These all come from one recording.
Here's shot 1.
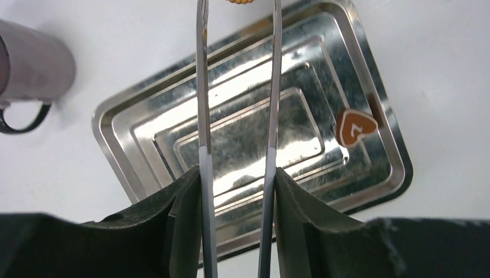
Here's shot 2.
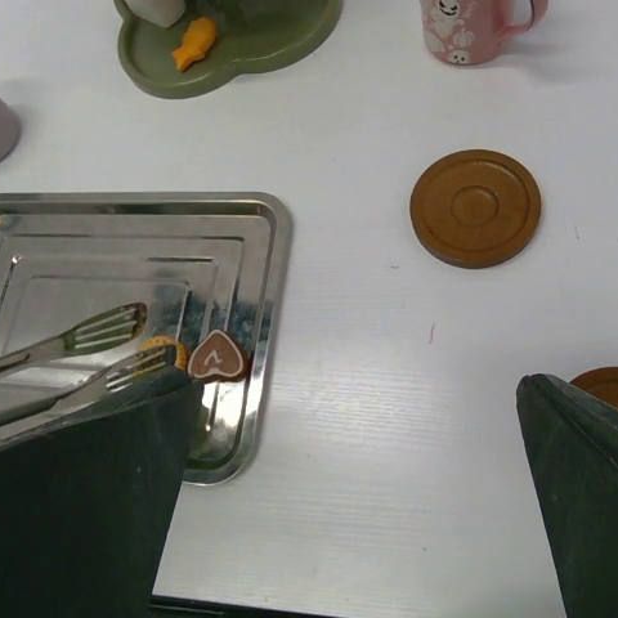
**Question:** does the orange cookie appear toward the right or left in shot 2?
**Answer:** Left

